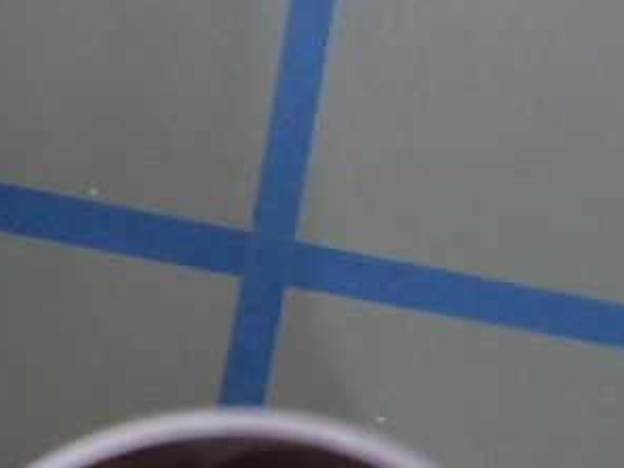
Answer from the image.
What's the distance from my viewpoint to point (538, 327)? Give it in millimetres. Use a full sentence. The camera is separated from point (538, 327) by 230 mm.
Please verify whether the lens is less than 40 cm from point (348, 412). Yes.
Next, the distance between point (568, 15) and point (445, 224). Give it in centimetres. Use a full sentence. The real-world distance between point (568, 15) and point (445, 224) is approximately 5.6 cm.
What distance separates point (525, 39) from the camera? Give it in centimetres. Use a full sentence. From where the picture was taken, point (525, 39) is about 22.9 cm away.
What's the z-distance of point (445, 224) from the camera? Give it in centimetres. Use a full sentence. The camera sees point (445, 224) at a depth of 22.4 cm.
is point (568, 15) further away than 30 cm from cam No.
